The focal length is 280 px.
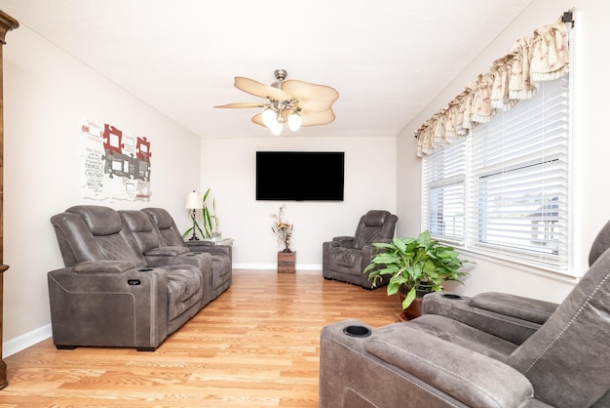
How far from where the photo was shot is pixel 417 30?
2.16m

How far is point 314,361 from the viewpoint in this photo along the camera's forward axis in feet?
6.44

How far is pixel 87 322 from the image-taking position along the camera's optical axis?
6.90ft

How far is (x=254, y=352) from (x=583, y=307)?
1.96 m

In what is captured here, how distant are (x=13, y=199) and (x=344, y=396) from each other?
2.64m

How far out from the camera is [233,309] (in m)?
3.02

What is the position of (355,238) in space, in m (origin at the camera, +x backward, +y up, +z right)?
(-4.80, -0.59, 0.85)

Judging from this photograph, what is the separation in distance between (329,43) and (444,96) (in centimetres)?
160

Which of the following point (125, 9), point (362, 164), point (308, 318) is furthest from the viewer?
point (362, 164)

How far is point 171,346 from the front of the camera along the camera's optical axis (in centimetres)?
218

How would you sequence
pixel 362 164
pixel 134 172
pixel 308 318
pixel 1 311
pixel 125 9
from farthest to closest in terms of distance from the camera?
pixel 362 164
pixel 134 172
pixel 308 318
pixel 125 9
pixel 1 311

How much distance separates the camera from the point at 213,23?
211 centimetres

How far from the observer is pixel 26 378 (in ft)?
5.75

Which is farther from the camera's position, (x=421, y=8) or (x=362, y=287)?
(x=362, y=287)

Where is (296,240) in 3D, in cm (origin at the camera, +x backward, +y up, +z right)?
(-520, -67, -15)

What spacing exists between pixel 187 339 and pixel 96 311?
69 cm

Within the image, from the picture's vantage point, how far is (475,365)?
0.74 metres

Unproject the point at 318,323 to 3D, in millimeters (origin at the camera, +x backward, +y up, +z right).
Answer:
(-2645, -1115, 124)

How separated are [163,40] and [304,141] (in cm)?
311

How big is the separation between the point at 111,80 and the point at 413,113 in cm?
374

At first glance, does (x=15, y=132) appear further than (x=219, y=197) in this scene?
No

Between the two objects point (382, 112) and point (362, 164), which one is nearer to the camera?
point (382, 112)

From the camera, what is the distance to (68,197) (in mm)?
2537
